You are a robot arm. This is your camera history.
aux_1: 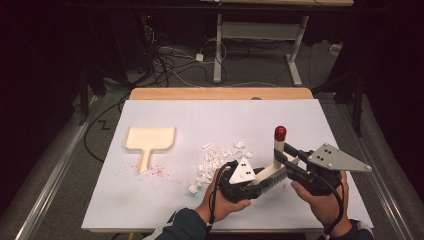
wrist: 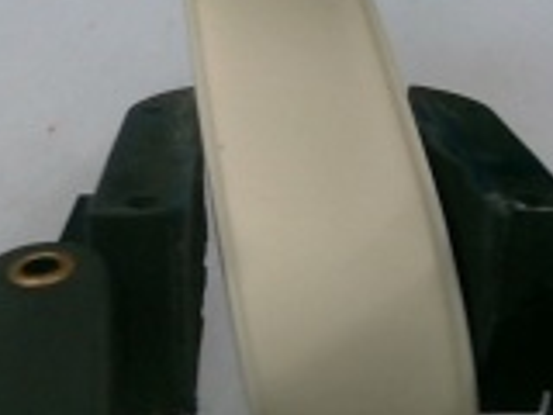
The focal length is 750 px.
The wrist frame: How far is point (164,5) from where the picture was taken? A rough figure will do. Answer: 356 millimetres
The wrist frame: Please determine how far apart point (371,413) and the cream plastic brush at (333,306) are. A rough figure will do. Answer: 12 millimetres
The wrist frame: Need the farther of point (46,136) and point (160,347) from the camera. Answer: Point (46,136)
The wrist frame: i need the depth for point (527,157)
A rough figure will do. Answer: 89 millimetres
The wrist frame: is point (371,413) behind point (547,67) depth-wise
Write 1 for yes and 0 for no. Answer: 0
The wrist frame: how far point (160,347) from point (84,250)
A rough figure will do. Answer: 14 millimetres
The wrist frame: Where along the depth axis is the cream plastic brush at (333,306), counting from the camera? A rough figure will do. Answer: 80 millimetres
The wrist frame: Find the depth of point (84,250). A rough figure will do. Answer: 79 millimetres
